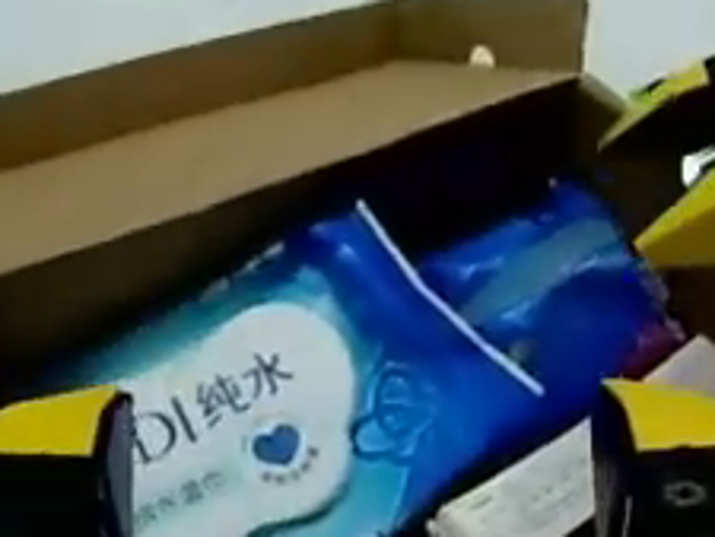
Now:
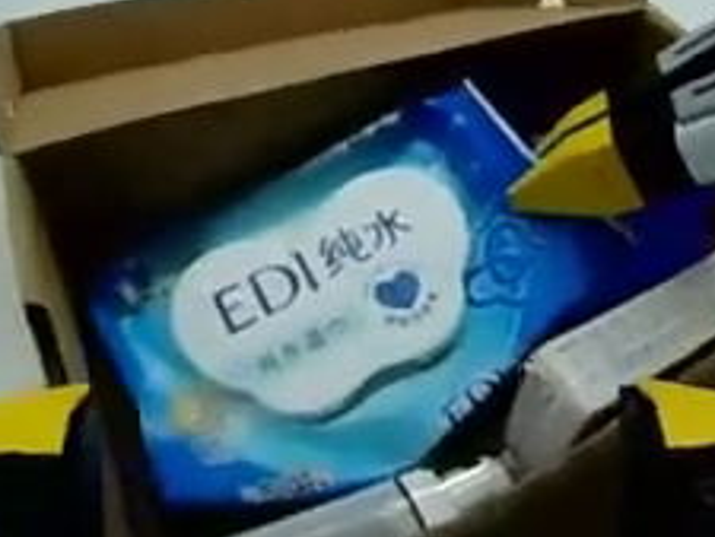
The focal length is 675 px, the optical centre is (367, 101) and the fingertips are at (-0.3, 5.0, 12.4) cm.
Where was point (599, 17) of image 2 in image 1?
[524, 93]
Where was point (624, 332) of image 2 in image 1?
[535, 480]
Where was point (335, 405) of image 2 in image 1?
out of view
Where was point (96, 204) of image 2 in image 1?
out of view
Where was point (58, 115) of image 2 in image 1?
out of view
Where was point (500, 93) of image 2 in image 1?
[394, 214]
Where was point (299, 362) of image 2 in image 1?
[177, 514]
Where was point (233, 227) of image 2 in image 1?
[112, 367]
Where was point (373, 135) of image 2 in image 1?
[255, 269]
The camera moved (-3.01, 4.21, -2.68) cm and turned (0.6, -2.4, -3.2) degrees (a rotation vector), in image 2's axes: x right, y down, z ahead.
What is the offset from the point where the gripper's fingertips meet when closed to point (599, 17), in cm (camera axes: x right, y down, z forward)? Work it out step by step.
Match in image 1: (524, 93)
Lens distortion: small
Corrected for the turn = (524, 93) rotated by (-0.6, 2.4, 3.2) degrees = (554, 110)
Disparity in y = 110 - 17 = 93 px
Pixels from centre = 110 - 101 = 9 px
Depth = (focal length * move down - pixels from centre * move ahead) / disparity = (675 * 4.21 - 9 * (-2.68)) / 93 = (2841.75 - (-24.12)) / 93 = 2865.87 / 93 = 30.8 cm
Right of the camera ~ 11.1 cm
Down from the camera ~ -4.0 cm
From the fingertips = (right, down, depth) - fingertips = (11.1, -4.0, 30.8) - (-0.3, 5.0, 12.4) = (11.4, -9.0, 18.4) cm
If I closed now, would that point be between the fingertips? no
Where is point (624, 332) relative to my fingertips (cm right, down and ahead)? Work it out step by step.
Match in image 1: (535, 480)
Lens distortion: too large to triangulate
Depth by eye ~ 19.2 cm
Right of the camera ~ 8.1 cm
Down from the camera ~ 7.3 cm
From the fingertips = (right, down, depth) - fingertips = (8.1, 7.3, 19.2) - (-0.3, 5.0, 12.4) = (8.4, 2.3, 6.8) cm
If I closed now, would that point be between the fingertips? no
